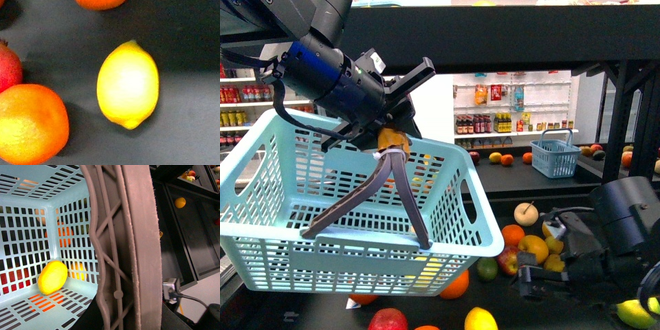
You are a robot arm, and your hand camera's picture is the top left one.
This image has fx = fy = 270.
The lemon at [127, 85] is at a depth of 27.0 centimeters.
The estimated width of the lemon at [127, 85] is 7.5 centimeters.
